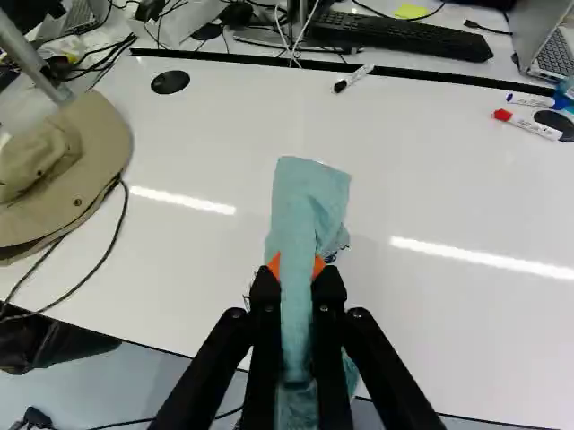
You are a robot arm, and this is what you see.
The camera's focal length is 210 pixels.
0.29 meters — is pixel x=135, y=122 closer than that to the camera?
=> no
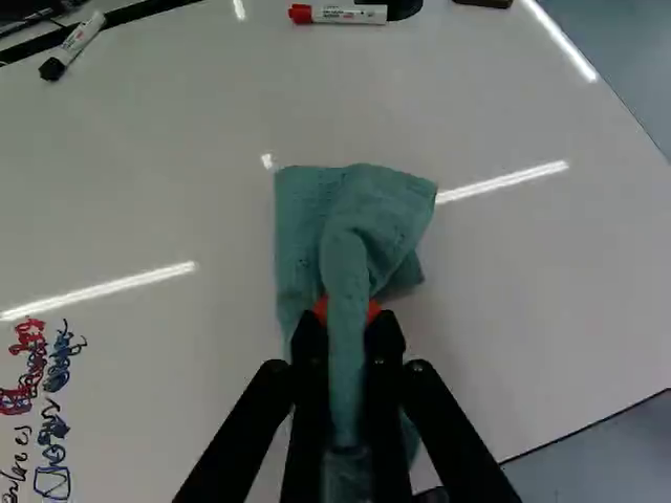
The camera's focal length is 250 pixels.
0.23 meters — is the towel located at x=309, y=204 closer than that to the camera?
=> yes
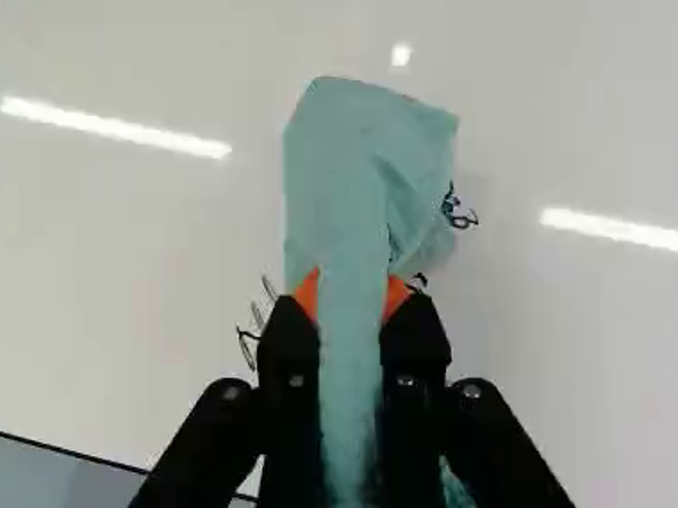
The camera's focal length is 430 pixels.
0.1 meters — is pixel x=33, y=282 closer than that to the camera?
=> no
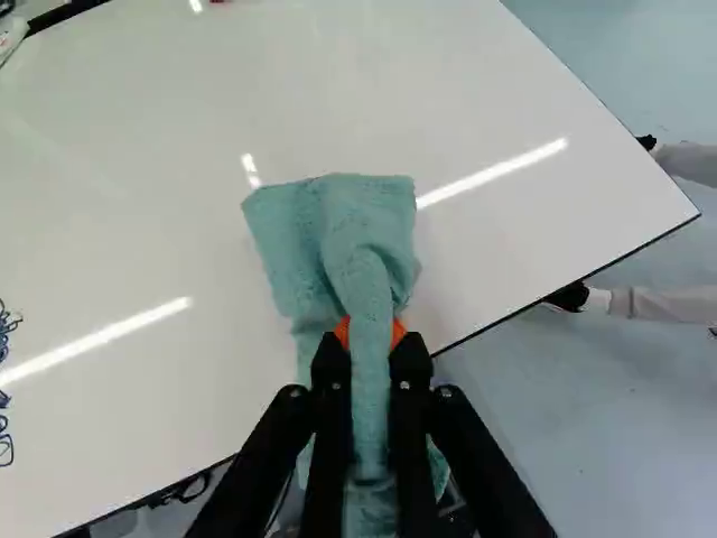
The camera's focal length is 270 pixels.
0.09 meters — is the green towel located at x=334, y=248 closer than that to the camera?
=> no
